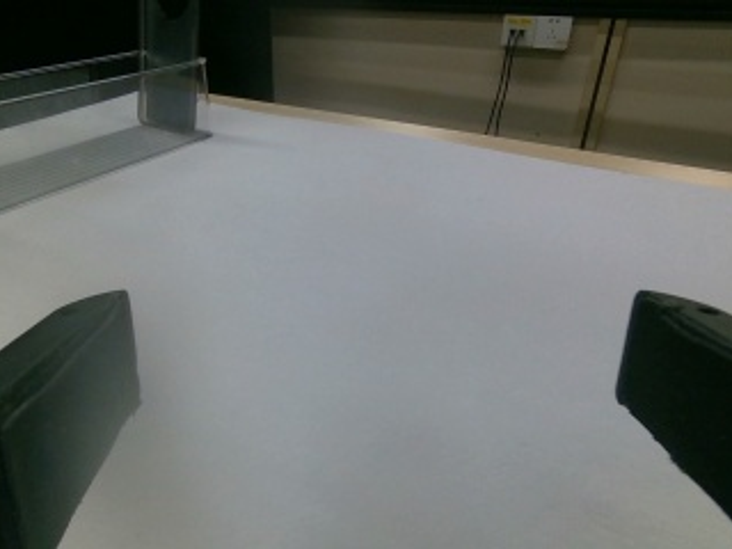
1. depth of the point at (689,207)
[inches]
About 13.9in from the camera.
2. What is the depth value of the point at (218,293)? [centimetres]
26.1cm.
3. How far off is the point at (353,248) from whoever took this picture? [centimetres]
It's about 30.2cm away.
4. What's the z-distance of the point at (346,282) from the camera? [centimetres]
Roughly 27.2cm from the viewpoint.
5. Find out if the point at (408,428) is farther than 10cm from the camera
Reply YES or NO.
YES
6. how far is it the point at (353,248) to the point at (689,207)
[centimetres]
Around 23.5cm, point to point.
